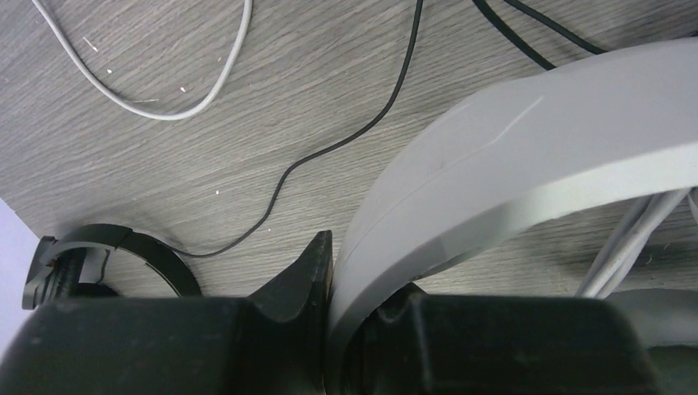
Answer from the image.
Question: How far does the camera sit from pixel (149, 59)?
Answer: 213 mm.

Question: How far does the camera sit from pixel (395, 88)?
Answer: 168 mm.

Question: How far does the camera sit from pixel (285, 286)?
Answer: 88 mm.

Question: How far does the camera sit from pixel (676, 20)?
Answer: 131 mm.

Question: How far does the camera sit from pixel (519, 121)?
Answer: 64 mm.

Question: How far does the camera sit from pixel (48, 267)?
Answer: 294 mm.

